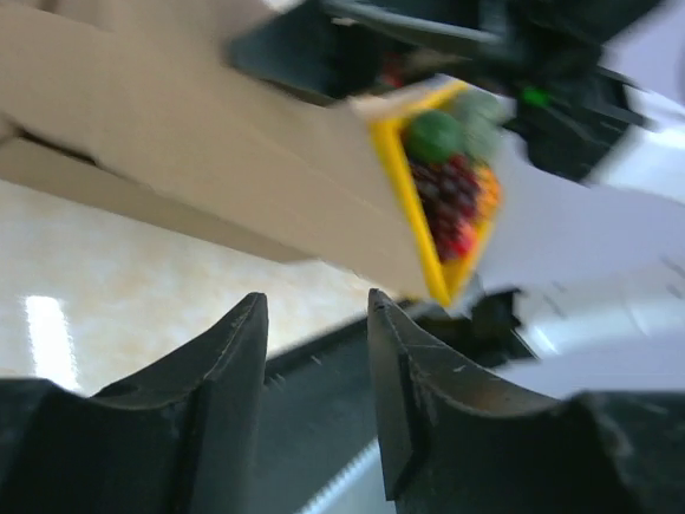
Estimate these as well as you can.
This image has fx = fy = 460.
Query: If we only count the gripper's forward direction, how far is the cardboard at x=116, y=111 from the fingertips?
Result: 74 mm.
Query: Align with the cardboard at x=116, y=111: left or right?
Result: Left.
